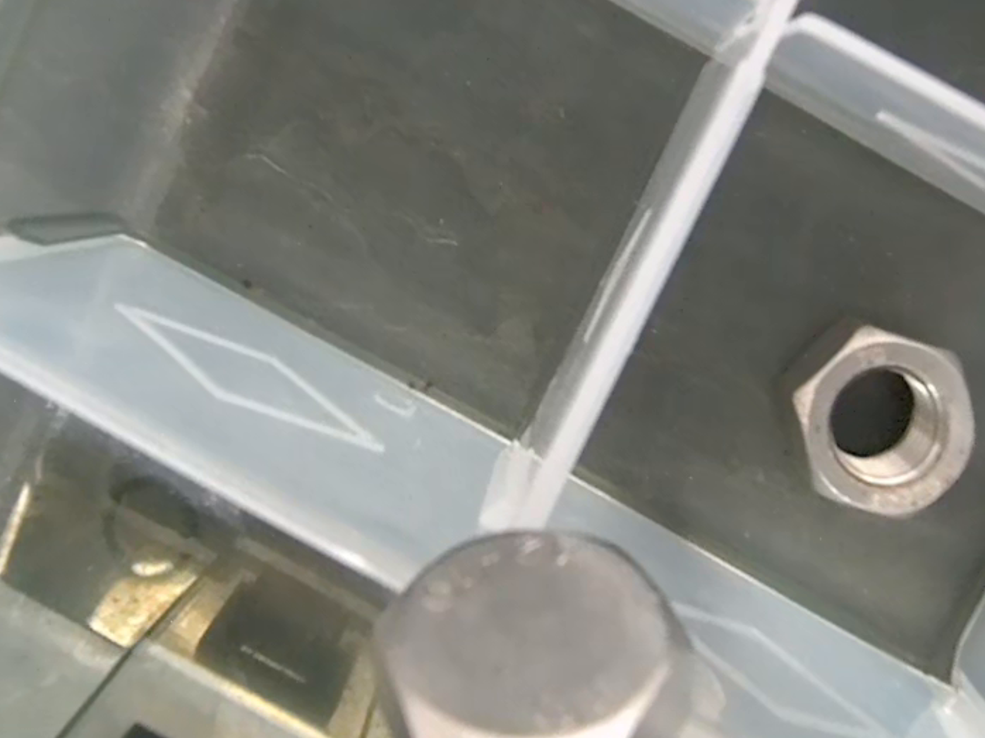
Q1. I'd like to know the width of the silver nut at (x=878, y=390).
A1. ~2.4 cm

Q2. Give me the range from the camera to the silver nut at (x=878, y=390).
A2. ~14.4 cm

